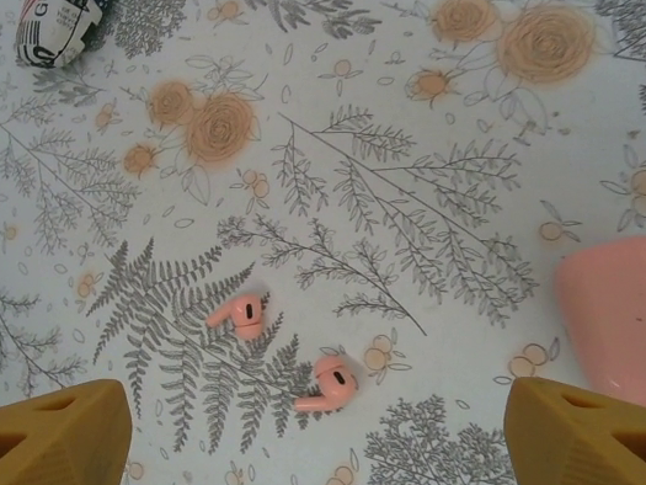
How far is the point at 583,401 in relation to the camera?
3.22 inches

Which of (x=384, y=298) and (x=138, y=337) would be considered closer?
(x=384, y=298)

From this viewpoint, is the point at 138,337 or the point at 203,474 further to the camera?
the point at 138,337

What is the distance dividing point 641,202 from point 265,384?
18.4 centimetres

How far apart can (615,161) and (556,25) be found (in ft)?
0.233

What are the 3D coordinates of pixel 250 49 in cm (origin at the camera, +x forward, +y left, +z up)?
(27.8, 4.2, 11.3)

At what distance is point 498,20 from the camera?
232mm

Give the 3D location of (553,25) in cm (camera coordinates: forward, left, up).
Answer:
(22.3, -10.7, 10.1)

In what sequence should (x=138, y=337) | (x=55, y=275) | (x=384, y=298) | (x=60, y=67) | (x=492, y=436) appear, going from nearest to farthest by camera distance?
(x=492, y=436) → (x=384, y=298) → (x=138, y=337) → (x=55, y=275) → (x=60, y=67)

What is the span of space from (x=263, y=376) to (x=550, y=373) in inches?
5.04

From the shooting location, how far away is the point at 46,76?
1.096 feet

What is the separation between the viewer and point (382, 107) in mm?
244

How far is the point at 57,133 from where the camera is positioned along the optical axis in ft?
1.048

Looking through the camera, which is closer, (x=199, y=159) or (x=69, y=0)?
(x=199, y=159)

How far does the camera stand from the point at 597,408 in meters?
0.079

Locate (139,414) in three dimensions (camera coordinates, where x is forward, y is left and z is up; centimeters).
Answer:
(25.8, 9.7, -9.1)

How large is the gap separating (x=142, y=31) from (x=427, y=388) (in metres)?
0.278

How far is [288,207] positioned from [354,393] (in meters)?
0.097

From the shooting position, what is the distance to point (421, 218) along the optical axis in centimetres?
22.7

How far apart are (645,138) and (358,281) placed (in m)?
0.136

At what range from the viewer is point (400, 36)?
0.248m

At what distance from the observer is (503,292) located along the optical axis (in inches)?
8.24

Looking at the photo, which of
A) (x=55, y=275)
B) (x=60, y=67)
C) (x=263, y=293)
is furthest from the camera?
(x=60, y=67)
